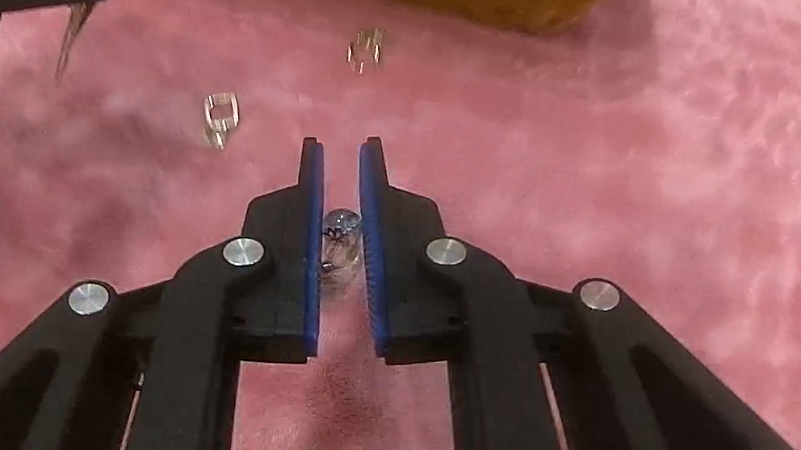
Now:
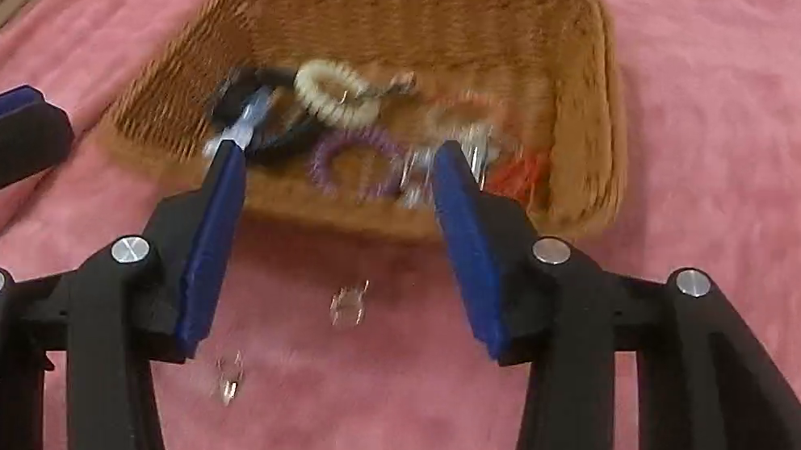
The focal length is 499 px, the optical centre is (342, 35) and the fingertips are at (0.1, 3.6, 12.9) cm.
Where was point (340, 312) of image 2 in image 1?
[356, 57]
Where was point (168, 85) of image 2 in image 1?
out of view
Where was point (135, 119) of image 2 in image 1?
out of view
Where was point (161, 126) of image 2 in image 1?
out of view
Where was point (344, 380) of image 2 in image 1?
[361, 124]
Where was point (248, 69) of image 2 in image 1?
out of view
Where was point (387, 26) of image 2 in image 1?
out of view
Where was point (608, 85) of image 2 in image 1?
out of view
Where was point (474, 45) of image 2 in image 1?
out of view
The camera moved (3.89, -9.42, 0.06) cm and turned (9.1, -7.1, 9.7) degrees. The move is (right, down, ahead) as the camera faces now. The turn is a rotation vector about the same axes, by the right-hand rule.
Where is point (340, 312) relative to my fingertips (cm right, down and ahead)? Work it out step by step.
In image 1: (356, 57)
Lens distortion: too large to triangulate
Estimated depth: about 21.7 cm
Right of the camera: about -0.1 cm
Down from the camera: about 13.6 cm
From the fingertips = (right, down, depth) - fingertips = (-0.1, 13.6, 21.7) - (0.1, 3.6, 12.9) = (-0.2, 10.0, 8.8) cm
Between the fingers? no
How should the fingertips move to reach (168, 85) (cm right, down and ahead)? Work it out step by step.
In image 1: out of view, so can't triangulate
Estimated depth: about 32.4 cm
Right of the camera: about -11.9 cm
Down from the camera: about 3.4 cm
From the fingertips = (right, down, depth) - fingertips = (-11.9, 3.4, 32.4) - (0.1, 3.6, 12.9) = (-12.0, -0.2, 19.5) cm
Between the fingers? no
